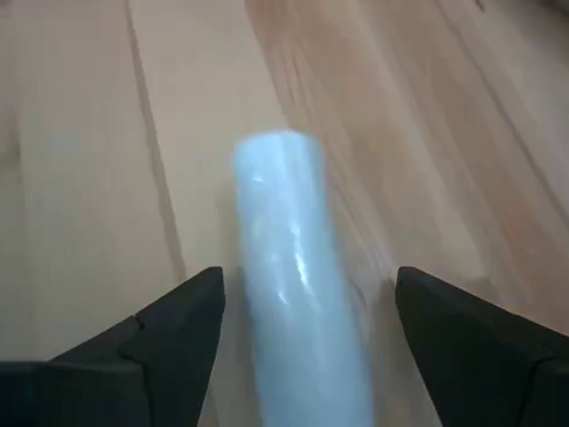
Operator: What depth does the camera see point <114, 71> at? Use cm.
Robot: About 12.8 cm from the camera.
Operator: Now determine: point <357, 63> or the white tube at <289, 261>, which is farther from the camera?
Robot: Farther: point <357, 63>
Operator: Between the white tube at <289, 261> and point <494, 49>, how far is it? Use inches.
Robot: 4.6 in
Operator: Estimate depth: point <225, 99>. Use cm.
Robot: It's 12.8 cm away.
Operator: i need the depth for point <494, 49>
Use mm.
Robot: Close to 145 mm.
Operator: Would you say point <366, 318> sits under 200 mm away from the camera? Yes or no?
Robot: Yes
